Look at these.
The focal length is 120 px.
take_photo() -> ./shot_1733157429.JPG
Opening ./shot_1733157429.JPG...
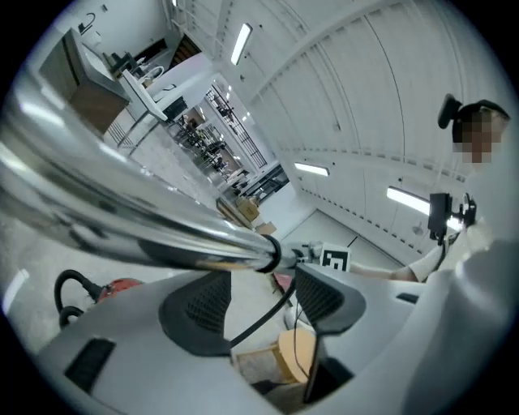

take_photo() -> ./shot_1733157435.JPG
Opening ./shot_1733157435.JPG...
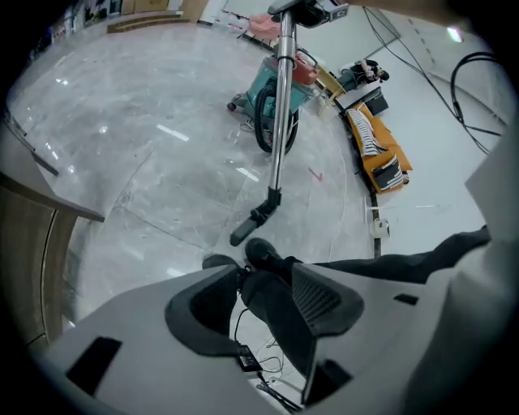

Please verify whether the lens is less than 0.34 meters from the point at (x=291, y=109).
No.
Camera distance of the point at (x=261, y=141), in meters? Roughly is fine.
0.5 meters.
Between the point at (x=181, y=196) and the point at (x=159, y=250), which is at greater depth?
The point at (x=181, y=196).
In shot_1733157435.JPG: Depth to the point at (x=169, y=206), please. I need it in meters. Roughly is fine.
0.4 meters.
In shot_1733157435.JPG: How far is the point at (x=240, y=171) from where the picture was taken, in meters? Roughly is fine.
0.5 meters.
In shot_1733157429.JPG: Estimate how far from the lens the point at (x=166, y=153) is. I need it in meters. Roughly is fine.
2.6 meters.
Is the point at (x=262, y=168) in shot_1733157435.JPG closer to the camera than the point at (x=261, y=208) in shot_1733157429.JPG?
Yes.
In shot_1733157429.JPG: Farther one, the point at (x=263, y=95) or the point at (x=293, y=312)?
The point at (x=263, y=95).
